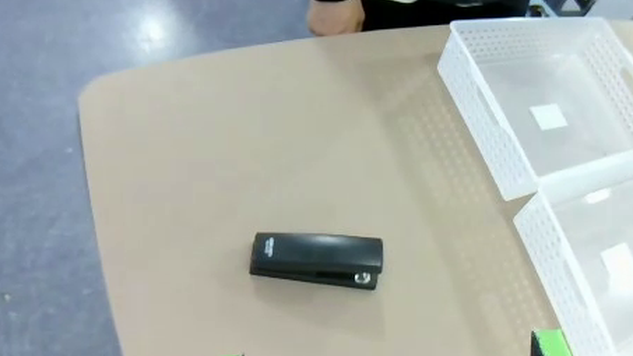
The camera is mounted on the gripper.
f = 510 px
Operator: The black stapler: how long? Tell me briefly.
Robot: Approximately 0.11 m.
